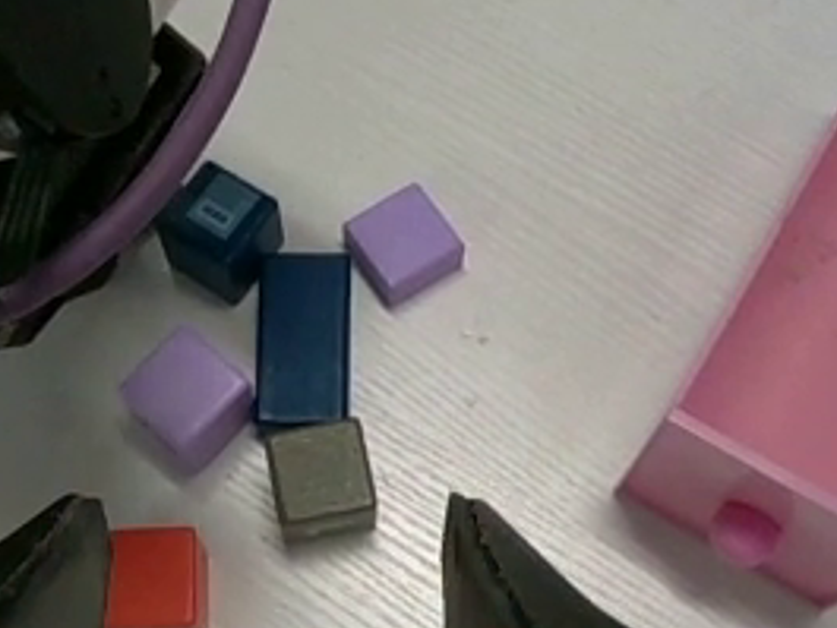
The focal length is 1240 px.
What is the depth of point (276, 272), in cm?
40.6
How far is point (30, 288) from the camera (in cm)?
28.1
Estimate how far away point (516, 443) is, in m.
0.399
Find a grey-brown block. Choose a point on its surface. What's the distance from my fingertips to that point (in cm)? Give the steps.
Where the fingertips would meet: at (273, 529), depth: about 14.9 cm
Grey-brown block: at (323, 474), depth: about 36.8 cm
Ahead = object depth - fingertip depth = 36.8 - 14.9 = 21.9 cm
Right of the fingertips: about 0.6 cm
Down from the fingertips: about 0.8 cm
Straight-line distance = sqrt(ahead^2 + right^2 + down^2) = sqrt(21.9^2 + 0.6^2 + 0.8^2) = 21.9 cm
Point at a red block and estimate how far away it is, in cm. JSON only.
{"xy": [153, 582], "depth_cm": 35.6}
